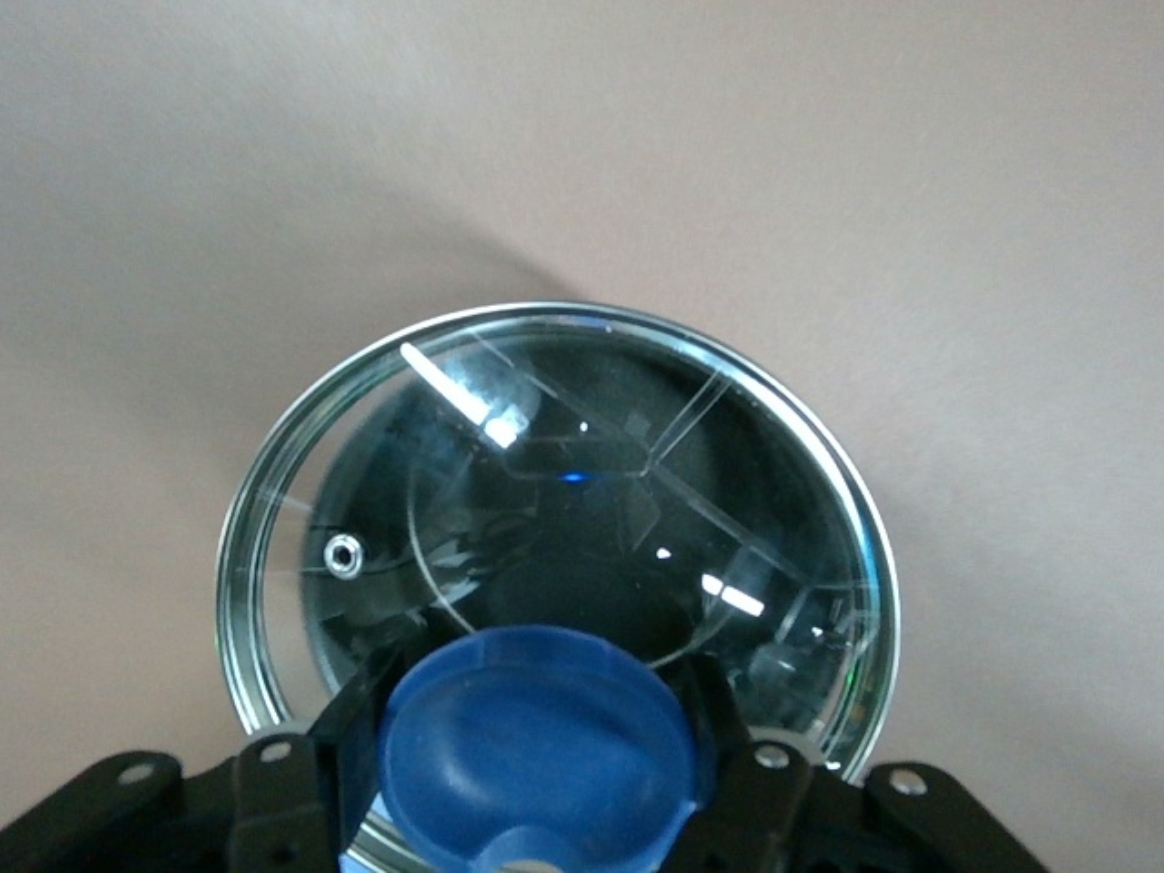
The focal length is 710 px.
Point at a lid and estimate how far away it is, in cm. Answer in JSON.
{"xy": [568, 464], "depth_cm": 21.8}
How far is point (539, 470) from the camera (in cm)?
21.7
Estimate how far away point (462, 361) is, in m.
0.195
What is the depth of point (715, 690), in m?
0.140
